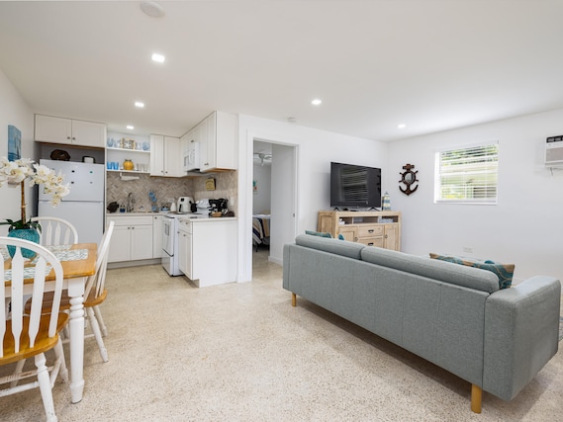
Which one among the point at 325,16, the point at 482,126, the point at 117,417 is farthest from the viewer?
the point at 482,126

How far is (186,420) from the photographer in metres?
1.44

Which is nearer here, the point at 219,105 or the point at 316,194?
the point at 219,105

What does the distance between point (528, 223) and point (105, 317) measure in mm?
5278

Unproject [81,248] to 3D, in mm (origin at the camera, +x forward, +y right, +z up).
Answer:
(2170, -1562, -294)

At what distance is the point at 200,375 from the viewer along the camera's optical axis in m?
1.83

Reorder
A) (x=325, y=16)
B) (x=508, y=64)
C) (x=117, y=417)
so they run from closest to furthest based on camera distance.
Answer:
(x=117, y=417)
(x=325, y=16)
(x=508, y=64)

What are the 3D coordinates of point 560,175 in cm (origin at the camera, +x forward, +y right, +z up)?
(346, 357, 46)

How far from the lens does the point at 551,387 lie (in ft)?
5.58

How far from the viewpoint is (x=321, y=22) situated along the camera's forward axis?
74.4 inches

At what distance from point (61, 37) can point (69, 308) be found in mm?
1997

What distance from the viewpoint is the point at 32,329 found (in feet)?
4.14

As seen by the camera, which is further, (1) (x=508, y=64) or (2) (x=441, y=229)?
(2) (x=441, y=229)

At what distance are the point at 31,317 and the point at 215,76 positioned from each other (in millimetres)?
2380

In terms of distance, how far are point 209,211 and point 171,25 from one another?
2635mm

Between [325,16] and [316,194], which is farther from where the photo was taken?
[316,194]

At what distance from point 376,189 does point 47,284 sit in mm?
4825

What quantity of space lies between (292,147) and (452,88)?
2.46 meters

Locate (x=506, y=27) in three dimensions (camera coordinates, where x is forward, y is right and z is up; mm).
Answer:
(1888, 1563, 1280)

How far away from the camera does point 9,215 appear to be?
113 inches

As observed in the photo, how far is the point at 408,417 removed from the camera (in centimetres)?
146

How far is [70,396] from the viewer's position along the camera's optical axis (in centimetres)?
161

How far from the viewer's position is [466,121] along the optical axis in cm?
405
